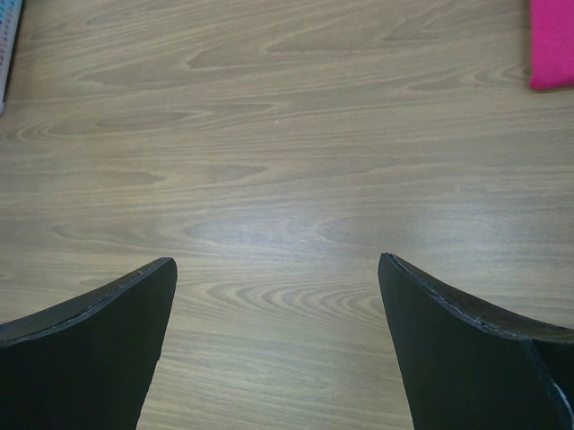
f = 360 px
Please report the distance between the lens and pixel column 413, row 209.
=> 0.32m.
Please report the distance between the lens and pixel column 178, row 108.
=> 0.44m.
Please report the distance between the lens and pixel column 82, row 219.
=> 0.46m.
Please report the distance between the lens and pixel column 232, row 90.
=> 0.41m.
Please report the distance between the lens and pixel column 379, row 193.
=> 0.34m.
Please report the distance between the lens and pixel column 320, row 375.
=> 0.33m.
